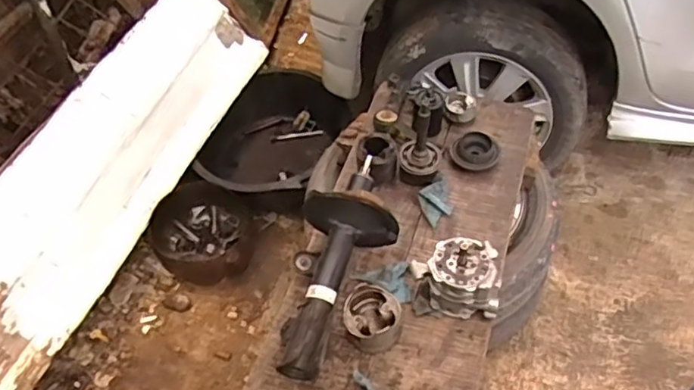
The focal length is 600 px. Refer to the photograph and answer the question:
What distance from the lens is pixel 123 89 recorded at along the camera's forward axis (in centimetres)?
152.9

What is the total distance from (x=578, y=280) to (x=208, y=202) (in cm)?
102.2

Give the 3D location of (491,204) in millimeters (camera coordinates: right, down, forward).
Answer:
(274, 19, 1087)

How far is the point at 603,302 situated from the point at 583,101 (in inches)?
21.26

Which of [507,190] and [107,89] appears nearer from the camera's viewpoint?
[507,190]

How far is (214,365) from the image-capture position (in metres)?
1.472

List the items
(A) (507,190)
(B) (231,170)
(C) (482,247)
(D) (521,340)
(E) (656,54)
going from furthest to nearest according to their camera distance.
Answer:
(B) (231,170)
(D) (521,340)
(E) (656,54)
(A) (507,190)
(C) (482,247)

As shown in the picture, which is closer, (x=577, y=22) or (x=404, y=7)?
(x=577, y=22)

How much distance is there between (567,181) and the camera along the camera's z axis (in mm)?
1674

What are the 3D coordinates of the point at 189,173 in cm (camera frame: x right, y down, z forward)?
(-39.5, -5.6, 165.4)

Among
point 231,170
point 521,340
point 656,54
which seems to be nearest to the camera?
point 656,54

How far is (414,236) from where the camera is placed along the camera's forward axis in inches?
41.84

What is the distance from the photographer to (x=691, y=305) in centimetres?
147.1

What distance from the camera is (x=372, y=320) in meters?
0.925

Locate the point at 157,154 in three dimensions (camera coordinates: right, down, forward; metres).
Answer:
(-0.455, -0.100, 1.587)

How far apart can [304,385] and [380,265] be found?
0.237 meters

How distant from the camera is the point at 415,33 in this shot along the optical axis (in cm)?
145.5

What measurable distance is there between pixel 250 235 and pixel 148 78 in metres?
0.468

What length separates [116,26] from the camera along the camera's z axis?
1818mm

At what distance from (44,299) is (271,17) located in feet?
3.892

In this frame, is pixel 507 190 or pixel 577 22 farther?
pixel 577 22

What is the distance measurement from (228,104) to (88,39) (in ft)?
1.357

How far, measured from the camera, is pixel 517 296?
1.224 m
